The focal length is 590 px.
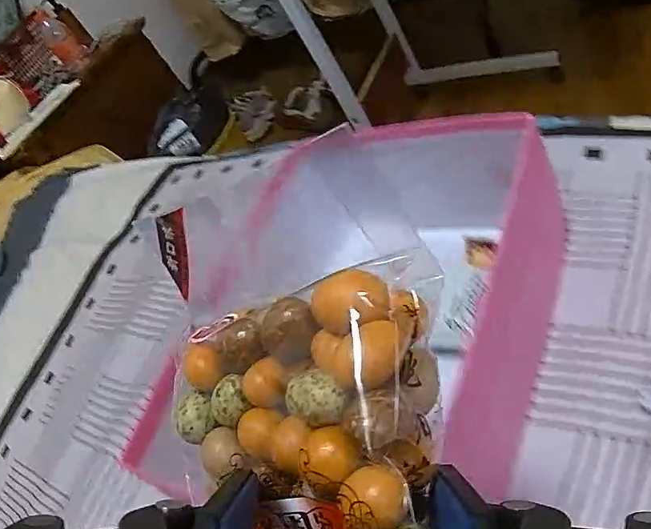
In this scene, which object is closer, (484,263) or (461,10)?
(484,263)

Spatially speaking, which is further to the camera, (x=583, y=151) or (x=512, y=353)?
(x=583, y=151)

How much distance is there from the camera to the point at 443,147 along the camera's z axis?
41.2 cm

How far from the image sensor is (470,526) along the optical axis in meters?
0.098

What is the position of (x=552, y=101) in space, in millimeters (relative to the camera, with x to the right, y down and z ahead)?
(479, -361, 1185)

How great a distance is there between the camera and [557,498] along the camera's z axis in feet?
0.978

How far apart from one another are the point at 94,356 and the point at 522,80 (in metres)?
1.095

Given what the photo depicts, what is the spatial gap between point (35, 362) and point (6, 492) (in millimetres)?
180

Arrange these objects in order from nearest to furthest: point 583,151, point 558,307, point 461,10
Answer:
point 558,307 < point 583,151 < point 461,10

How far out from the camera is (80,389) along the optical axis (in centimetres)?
59.2

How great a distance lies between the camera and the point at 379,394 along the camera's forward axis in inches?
4.93

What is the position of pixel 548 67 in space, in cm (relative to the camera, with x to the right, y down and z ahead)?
(50.2, -46.4, 125.3)

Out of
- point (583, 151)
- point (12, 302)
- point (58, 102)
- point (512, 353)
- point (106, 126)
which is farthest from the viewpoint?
point (106, 126)

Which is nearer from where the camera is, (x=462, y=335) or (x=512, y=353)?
(x=512, y=353)

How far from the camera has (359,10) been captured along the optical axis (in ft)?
4.797

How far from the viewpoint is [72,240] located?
838mm

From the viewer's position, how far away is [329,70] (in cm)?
106.9

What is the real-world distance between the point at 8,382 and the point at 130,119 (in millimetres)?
754

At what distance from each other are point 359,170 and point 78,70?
0.997m

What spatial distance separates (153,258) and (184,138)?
59.6 centimetres

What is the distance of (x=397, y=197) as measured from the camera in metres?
0.474

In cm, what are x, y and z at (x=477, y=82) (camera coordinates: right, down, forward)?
(35.2, -43.6, 133.6)

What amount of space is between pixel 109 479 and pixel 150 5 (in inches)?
65.37
